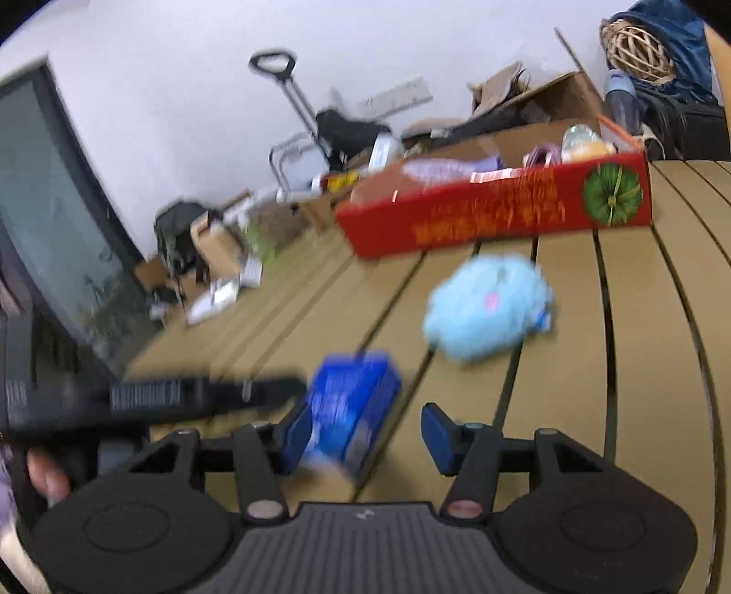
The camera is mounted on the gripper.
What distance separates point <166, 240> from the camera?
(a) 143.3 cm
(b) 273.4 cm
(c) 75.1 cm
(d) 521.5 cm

a

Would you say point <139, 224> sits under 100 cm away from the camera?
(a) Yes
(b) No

b

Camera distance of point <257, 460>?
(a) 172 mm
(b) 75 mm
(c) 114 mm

b

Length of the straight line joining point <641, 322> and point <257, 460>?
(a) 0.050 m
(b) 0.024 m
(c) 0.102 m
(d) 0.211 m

d

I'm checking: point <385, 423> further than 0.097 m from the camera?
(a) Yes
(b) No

a

